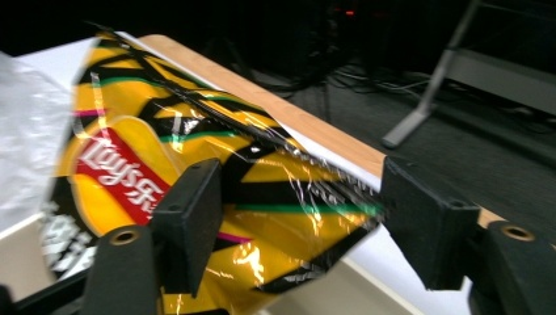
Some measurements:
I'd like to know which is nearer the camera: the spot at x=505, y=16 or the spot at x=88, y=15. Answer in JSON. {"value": "spot at x=88, y=15"}
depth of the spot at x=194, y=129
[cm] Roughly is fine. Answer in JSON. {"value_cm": 12}
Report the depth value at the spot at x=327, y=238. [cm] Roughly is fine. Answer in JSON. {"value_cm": 11}
